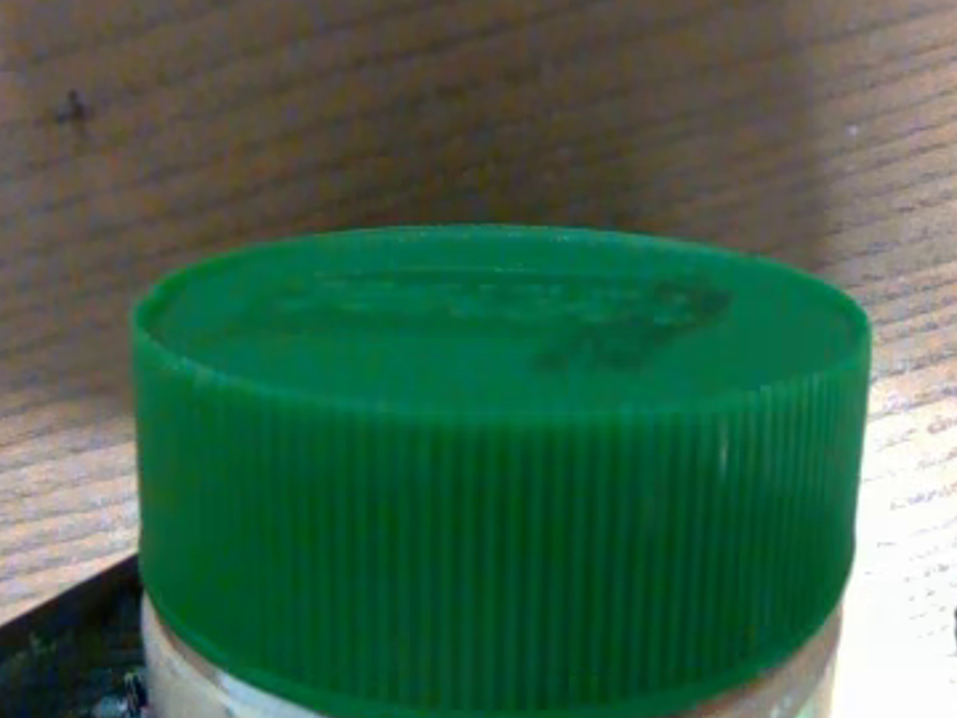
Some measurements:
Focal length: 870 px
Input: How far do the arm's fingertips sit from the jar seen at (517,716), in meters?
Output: The fingertips are 0.035 m from the jar seen at (517,716).
